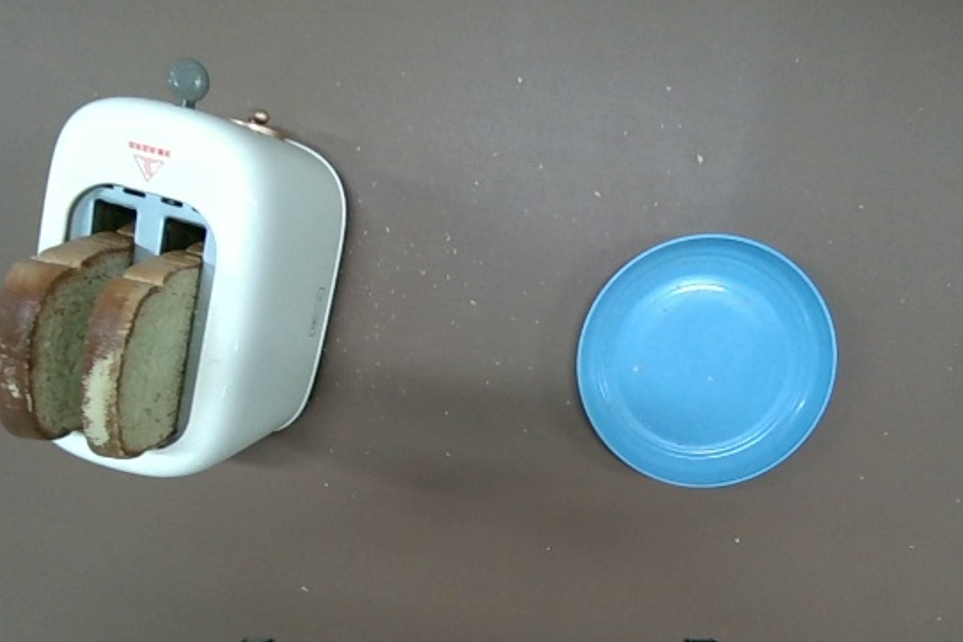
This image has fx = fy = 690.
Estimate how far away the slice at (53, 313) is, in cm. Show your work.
Actual span ≈ 10.7 cm
Edge pixels: (17, 435), (75, 240)
Apparent span = √((75 - 17)² + (435 - 240)²) = 203 px
Distance = focal length × actual span / apparent span = 690 × 10.7 / 203 = 36.4 cm
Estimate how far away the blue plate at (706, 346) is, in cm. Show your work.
Actual span ≈ 19.8 cm
Edge pixels: (577, 360), (836, 360)
Apparent span = 836 - 577 = 259 px
Distance = focal length × actual span / apparent span = 690 × 19.8 / 259 = 52.7 cm
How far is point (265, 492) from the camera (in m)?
0.59
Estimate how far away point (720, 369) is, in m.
0.54
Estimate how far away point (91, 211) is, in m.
0.39
